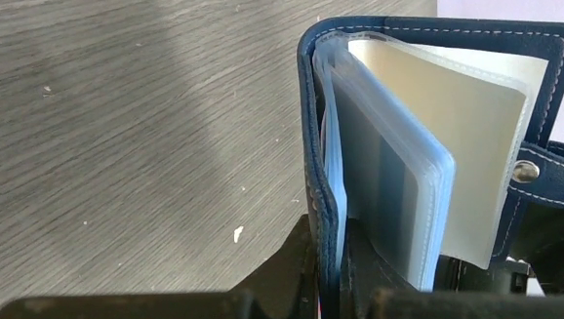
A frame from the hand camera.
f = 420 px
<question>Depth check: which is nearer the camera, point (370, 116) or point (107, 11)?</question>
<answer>point (370, 116)</answer>
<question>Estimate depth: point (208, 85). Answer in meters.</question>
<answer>0.229m</answer>
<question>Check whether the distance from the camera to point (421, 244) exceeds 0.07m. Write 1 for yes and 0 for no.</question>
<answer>1</answer>
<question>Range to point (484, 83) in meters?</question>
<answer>0.115m</answer>
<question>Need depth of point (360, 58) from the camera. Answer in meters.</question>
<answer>0.125m</answer>
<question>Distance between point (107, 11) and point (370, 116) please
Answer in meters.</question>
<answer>0.127m</answer>
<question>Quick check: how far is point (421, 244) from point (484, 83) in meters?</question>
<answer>0.051m</answer>
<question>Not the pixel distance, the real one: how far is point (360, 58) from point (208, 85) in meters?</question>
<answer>0.121m</answer>
